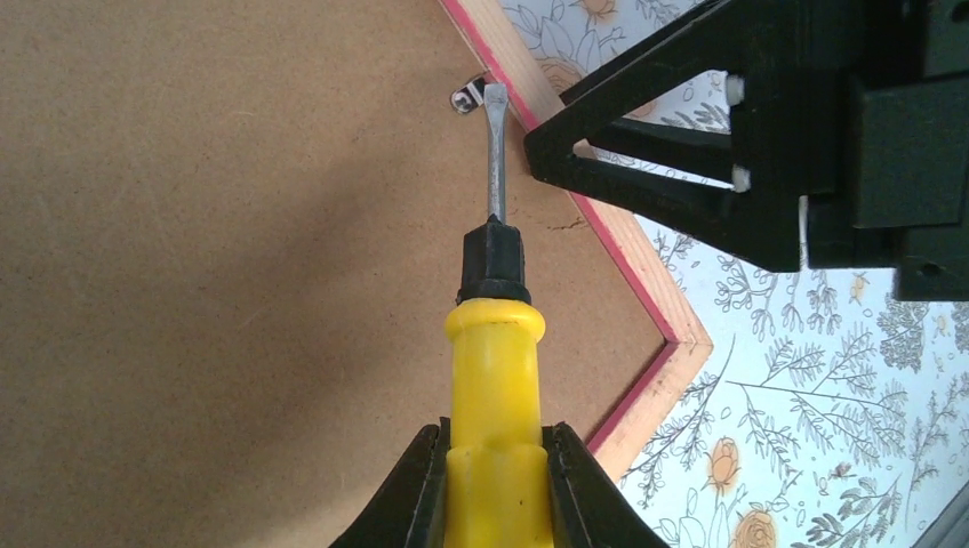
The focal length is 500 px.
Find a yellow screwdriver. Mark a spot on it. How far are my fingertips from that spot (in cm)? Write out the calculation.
Where the fingertips would meet: at (496, 451), depth ≈ 9.5 cm
Yellow screwdriver: at (496, 510), depth ≈ 7.0 cm
Forward = object depth - fingertip depth = 7.0 - 9.5 = -2.5 cm
Right of the fingertips ≈ 0.0 cm
Down from the fingertips ≈ 0.0 cm
Total distance = √(forward² + right² + down²) = √((-2.5)² + 0.0² + 0.0²) = 2.5 cm
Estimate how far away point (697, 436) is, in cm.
20.3
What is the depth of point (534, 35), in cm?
18.6
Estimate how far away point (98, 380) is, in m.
0.104
